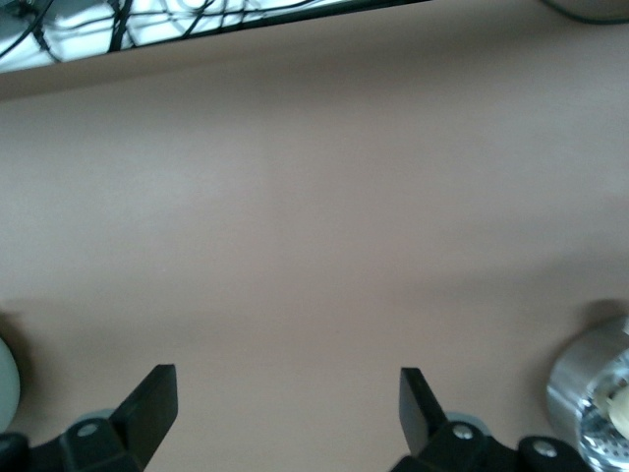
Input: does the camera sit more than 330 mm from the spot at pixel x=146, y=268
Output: Yes.
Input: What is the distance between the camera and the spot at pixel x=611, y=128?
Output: The depth is 502 mm.
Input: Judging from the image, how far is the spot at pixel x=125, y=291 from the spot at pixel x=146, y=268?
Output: Roughly 53 mm in a straight line.
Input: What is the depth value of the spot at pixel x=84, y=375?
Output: 618 mm or so.
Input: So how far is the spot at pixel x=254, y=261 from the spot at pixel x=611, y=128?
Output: Roughly 523 mm in a straight line.
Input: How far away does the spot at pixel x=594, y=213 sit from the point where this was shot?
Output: 517 mm, roughly.
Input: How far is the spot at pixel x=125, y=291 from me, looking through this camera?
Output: Roughly 592 mm.
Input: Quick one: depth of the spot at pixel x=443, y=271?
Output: It's 545 mm away.
